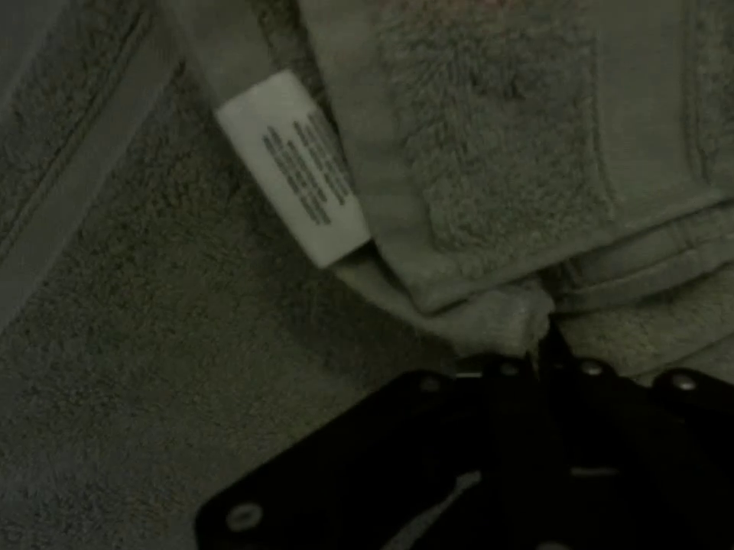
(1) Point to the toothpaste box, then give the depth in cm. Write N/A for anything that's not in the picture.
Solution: N/A
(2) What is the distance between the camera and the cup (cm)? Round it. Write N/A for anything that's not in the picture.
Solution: N/A
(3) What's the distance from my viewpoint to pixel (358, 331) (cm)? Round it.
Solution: 18
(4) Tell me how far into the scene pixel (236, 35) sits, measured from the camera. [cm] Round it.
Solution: 16
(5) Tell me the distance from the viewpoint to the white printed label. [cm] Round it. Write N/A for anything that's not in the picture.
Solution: 15
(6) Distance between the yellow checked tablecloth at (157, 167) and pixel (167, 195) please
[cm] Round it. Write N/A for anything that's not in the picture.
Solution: N/A
